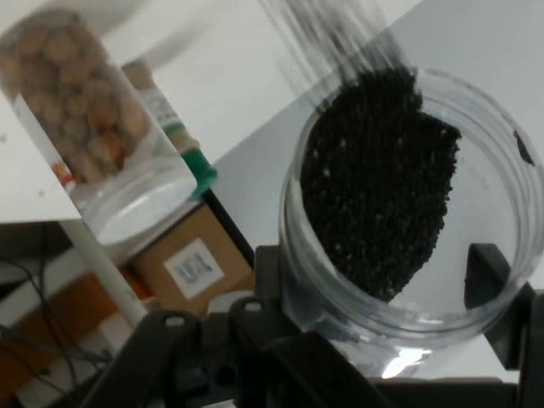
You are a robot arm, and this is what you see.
Of the cardboard box seen at [193, 263] and the nut jar seen at [78, 123], which has the smaller depth?
the nut jar
What's the distance from my viewpoint to pixel [76, 171]? (Unit: m) No need to be exact.
0.35 meters
Please compute the straight-line distance between the nut jar seen at [78, 123] and the cardboard box seen at [193, 263]. (Unit: m) No need to be exact.
1.06 meters
Which is at a greater distance from the camera, pixel [8, 277] or pixel [41, 28]?
pixel [8, 277]
